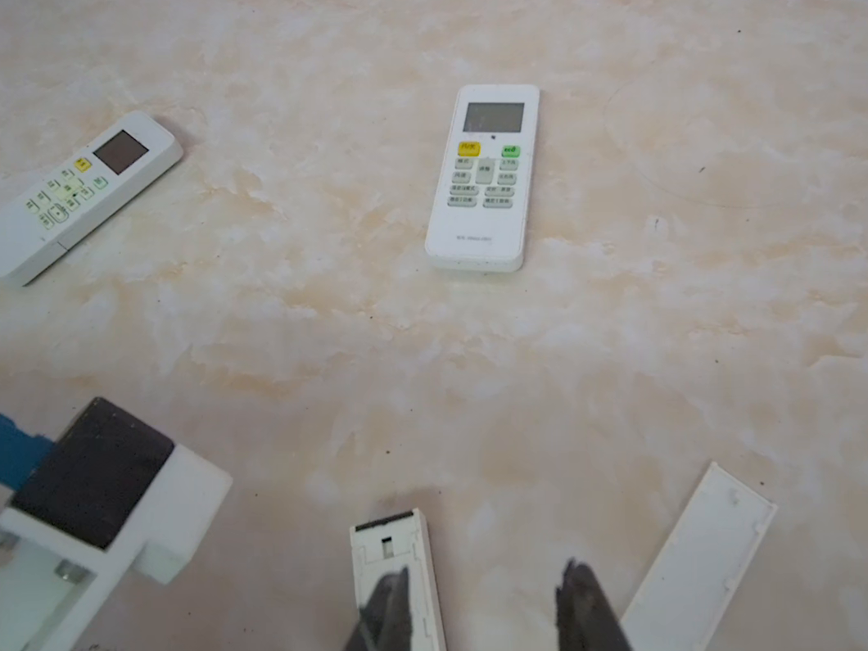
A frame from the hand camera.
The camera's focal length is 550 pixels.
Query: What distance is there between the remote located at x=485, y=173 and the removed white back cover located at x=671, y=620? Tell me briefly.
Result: About 8.8 in, straight-line.
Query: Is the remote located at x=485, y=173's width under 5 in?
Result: Yep
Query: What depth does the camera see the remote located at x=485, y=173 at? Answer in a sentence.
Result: The depth is 12.7 in.
